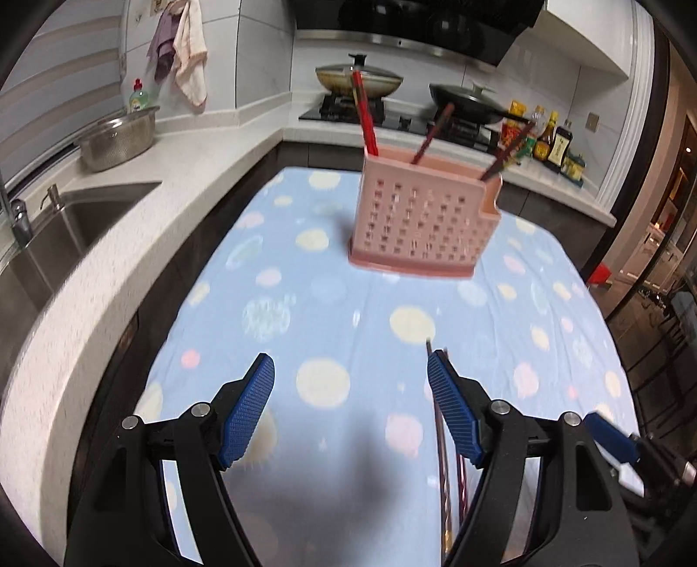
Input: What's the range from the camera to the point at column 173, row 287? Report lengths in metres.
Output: 0.319
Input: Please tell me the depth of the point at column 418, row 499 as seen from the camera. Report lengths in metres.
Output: 0.161
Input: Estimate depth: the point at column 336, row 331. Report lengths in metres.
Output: 0.272
